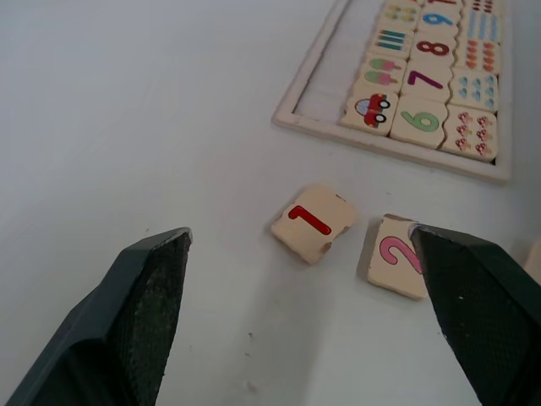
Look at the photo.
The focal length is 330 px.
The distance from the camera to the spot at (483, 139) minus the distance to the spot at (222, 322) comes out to four centimetres.
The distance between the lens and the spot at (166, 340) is eight centimetres.
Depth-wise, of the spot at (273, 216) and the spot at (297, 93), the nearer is the spot at (273, 216).
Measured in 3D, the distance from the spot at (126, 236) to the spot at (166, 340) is nine centimetres.
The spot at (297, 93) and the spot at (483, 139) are eleven centimetres apart.
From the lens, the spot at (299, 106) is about twenty centimetres away.
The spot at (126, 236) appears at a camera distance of sixteen centimetres.
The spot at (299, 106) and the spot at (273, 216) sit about seven centimetres from each other.
